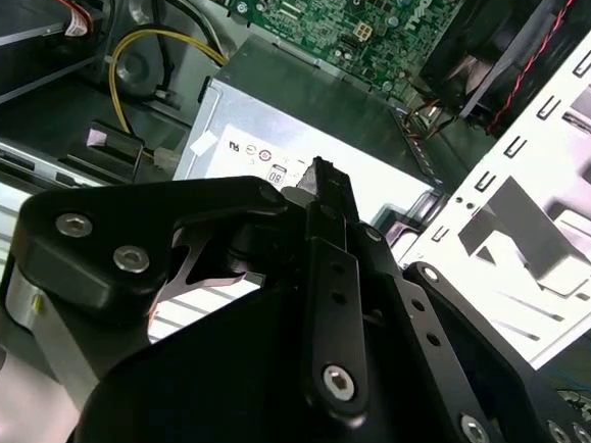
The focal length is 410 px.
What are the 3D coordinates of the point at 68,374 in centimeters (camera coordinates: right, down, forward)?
(-3.9, 2.7, 7.0)

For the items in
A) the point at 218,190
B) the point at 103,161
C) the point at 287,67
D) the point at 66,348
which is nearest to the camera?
the point at 66,348

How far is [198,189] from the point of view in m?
0.102

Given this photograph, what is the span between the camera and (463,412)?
0.067 m

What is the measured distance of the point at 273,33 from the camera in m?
0.318

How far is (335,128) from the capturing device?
225 mm

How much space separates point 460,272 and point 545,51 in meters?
0.318

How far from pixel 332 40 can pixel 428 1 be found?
7.6 centimetres

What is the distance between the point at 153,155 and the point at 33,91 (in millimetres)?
92

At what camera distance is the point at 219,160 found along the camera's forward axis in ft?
0.727

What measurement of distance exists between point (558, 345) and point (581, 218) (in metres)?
0.213

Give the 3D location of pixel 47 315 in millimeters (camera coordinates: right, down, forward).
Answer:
(-45, 17, 73)

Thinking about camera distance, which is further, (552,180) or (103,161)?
(552,180)

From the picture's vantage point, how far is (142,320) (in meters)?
0.076

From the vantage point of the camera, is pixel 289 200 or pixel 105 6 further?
pixel 105 6

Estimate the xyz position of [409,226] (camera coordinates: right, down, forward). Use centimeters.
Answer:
(6.5, 0.3, 23.0)

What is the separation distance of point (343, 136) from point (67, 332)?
0.588 feet

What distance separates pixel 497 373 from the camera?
0.092 metres

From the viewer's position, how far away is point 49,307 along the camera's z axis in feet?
0.236

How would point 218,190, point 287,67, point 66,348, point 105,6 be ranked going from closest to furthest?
1. point 66,348
2. point 218,190
3. point 287,67
4. point 105,6

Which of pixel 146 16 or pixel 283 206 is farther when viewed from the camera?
pixel 146 16

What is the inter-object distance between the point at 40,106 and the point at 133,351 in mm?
262

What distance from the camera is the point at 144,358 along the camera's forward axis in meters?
0.062
